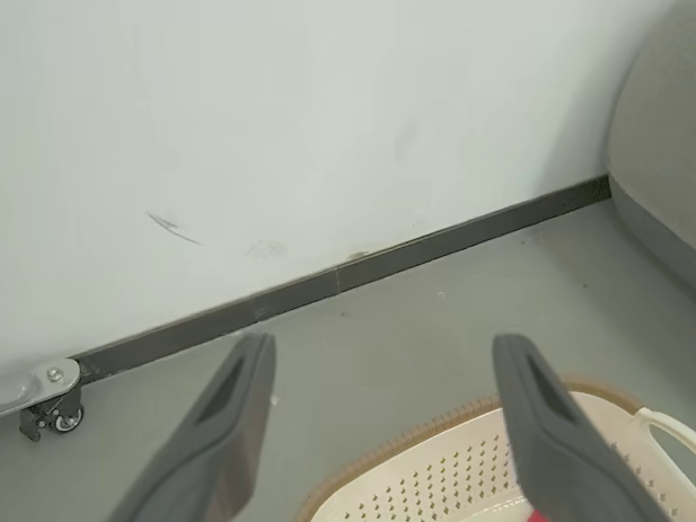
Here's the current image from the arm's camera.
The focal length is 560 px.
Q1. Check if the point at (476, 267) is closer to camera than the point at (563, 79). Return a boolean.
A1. false

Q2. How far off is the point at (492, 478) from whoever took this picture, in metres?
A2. 0.478 m

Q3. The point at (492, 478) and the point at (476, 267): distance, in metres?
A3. 0.304 m

